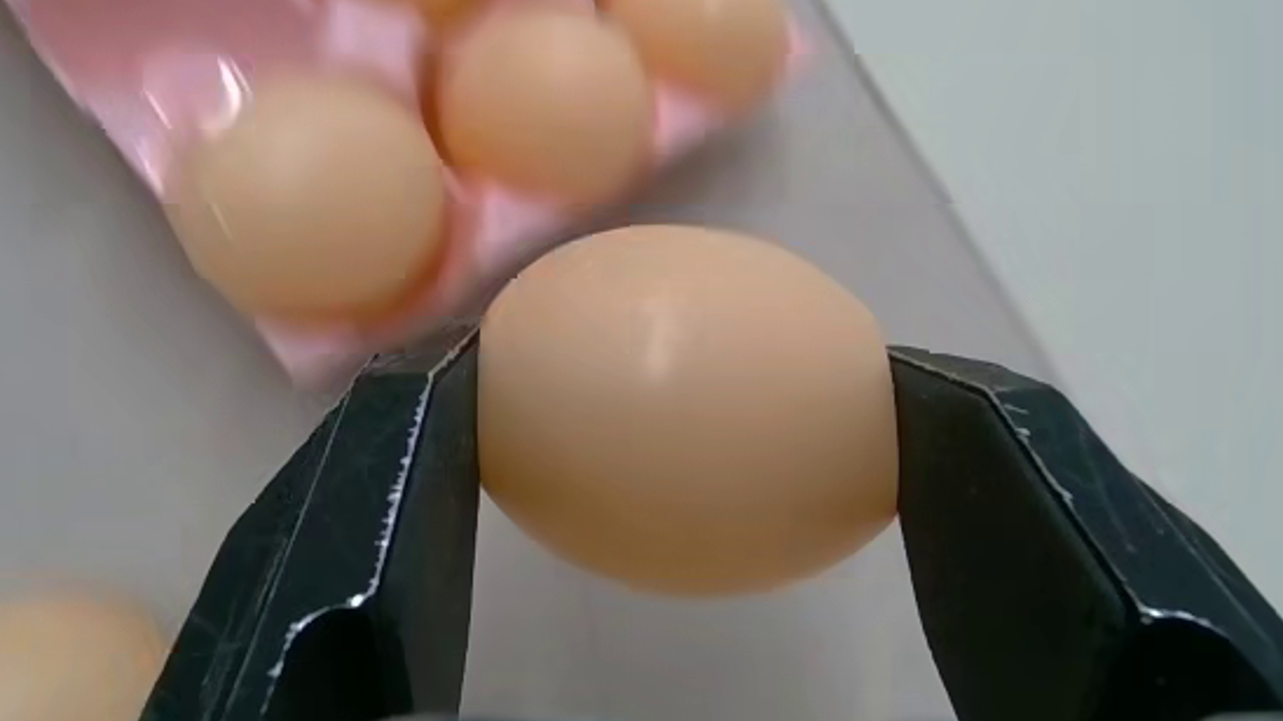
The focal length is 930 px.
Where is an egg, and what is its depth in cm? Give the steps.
Position in the image: (687, 403)
Opposite edges: (478, 410), (895, 410)
Size in pixels = 895 − 478 = 417 px
Actual size ≈ 4.3 cm
Distance from the camera = focal length × actual size ÷ size in pixels = 930 × 4.3 ÷ 417 = 9.6 cm
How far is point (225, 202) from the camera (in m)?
0.13
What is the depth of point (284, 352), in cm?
14.0
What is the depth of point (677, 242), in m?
0.10
